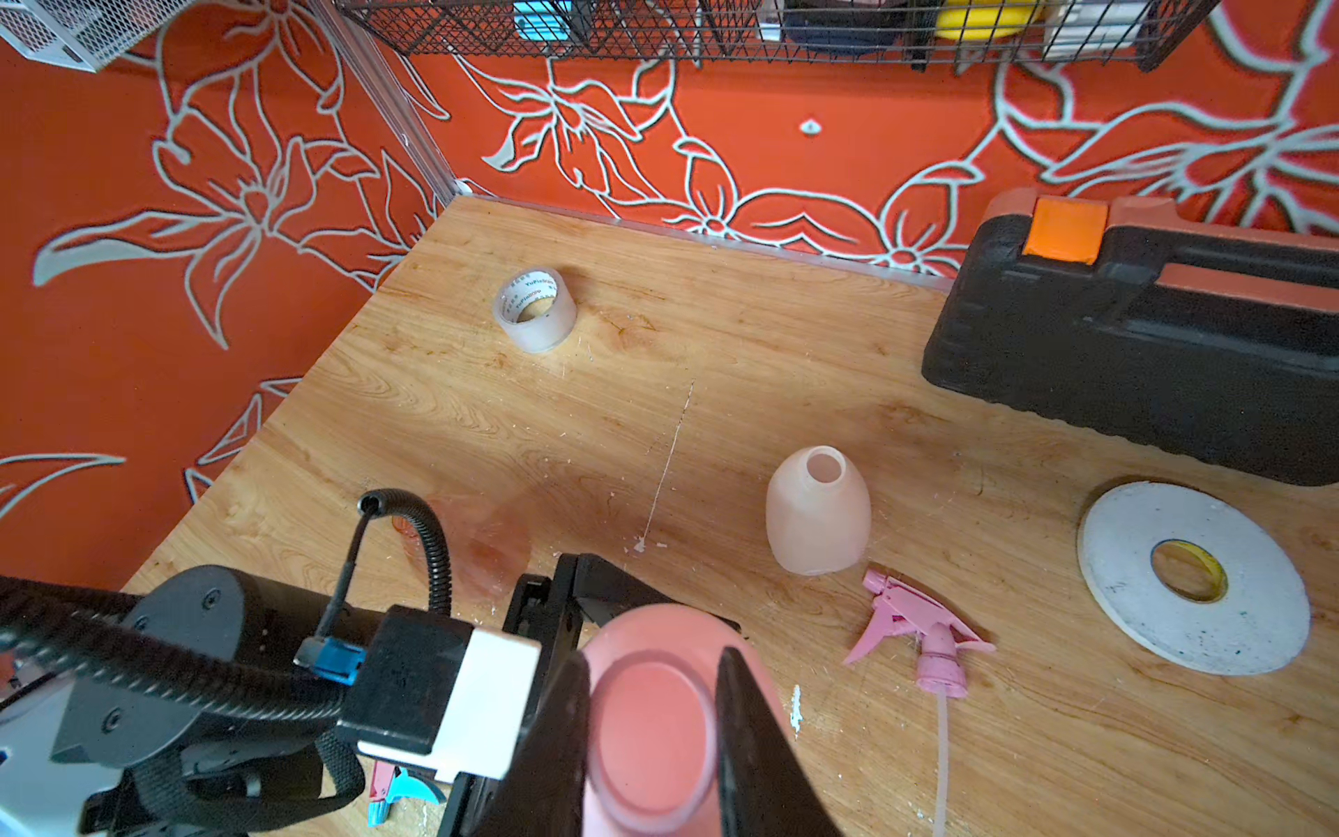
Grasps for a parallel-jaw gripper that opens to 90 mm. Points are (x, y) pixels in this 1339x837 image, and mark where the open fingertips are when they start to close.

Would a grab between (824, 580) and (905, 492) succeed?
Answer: No

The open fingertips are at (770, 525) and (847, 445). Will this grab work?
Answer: Yes

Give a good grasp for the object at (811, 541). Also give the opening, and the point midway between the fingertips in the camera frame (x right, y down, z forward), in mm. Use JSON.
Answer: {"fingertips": [[762, 474], [883, 502]], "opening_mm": 79, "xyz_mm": [112, 50, 317]}

